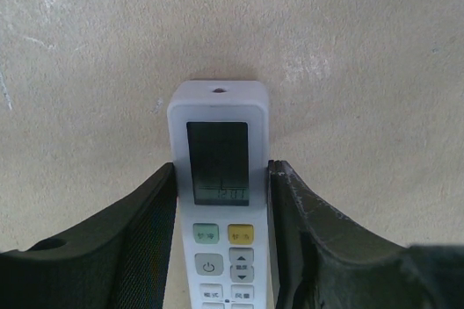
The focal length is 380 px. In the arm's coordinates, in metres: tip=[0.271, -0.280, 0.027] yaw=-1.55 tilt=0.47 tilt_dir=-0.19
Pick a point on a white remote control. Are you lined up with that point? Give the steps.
White remote control: pixel (218, 109)
Spot straight below the gripper: (228, 166)
Offset right in the picture: about -0.003 m
Offset up in the picture: about 0.028 m
Picture right, in the arm's axes = (cos(yaw), sin(yaw)) = (cos(-1.55), sin(-1.55)) = (0.021, -1.000)
Picture up, in the arm's axes = (-sin(yaw), cos(yaw)) = (1.000, 0.021)
Move = offset right * picture right + offset up * picture up = -0.003 * (0.021, -1.000) + 0.028 * (1.000, 0.021) = (0.028, 0.004) m
Target = tip + move = (0.271, -0.280) + (0.028, 0.004) = (0.299, -0.276) m
Distance to move = sqrt(0.028^2 + 0.004^2) = 0.028 m
Lined up (within 0.02 m)? 0.028 >= 0.02, so no
